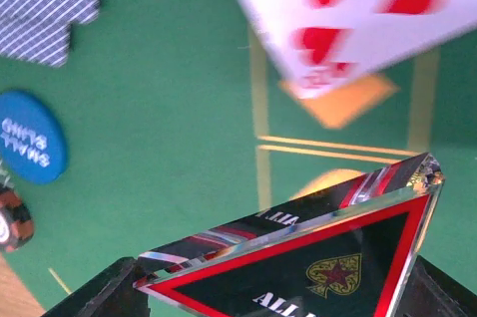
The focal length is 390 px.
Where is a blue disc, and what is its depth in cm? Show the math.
Position in the image: (27, 133)
Opposite edges: (3, 93), (52, 179)
Size in the image = √((52 - 3)² + (179 - 93)²) = 99 px
Actual size ≈ 4.7 cm
Depth = focal length × actual size / size in the image = 390 × 4.7 / 99 = 18.5 cm
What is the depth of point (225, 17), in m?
0.133
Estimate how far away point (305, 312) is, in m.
0.088
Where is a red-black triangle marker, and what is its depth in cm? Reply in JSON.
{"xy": [315, 295], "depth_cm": 8.5}
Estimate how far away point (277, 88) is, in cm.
13.5
